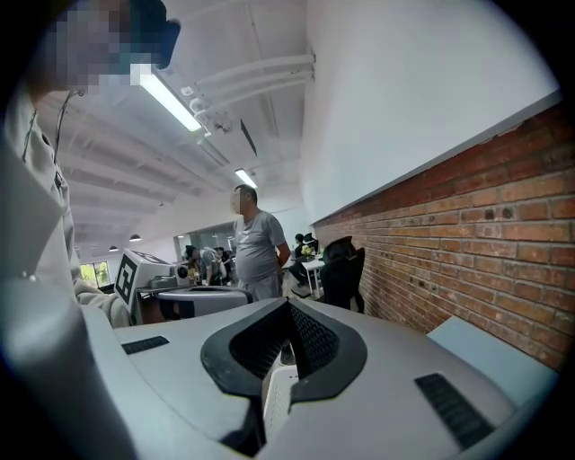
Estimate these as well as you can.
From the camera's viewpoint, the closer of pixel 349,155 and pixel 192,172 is pixel 349,155.
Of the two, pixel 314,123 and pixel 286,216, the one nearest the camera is pixel 314,123.
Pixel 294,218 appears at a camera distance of 446 cm.
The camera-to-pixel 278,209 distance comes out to 448 cm.
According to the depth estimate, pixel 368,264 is 119 cm from the camera.
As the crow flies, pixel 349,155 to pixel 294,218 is 359 cm.
